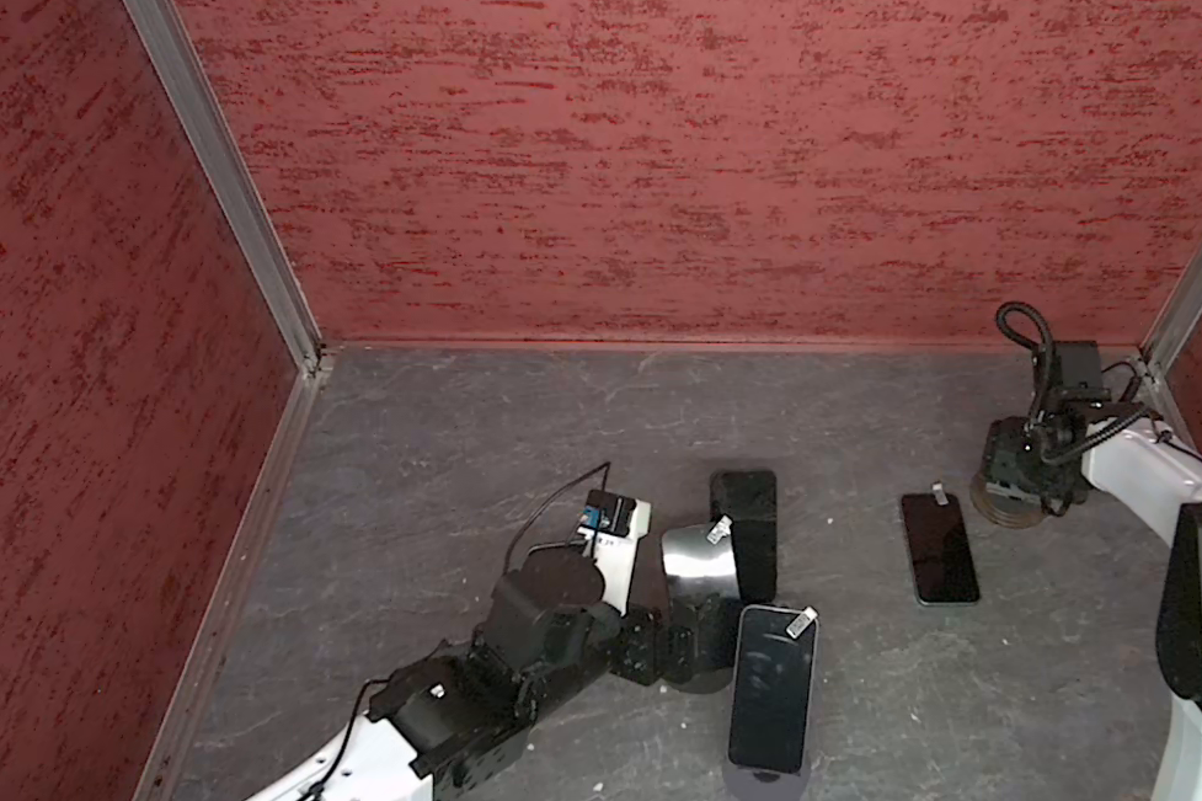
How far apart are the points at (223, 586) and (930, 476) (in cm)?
86.2
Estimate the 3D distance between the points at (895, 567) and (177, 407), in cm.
81.4
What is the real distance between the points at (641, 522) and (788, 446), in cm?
46.5
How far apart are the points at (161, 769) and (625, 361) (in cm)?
70.7
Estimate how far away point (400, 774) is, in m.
0.521
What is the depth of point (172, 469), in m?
0.970
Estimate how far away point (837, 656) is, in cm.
95.0
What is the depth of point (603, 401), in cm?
117.8
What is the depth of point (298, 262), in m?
1.163
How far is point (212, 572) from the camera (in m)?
1.047
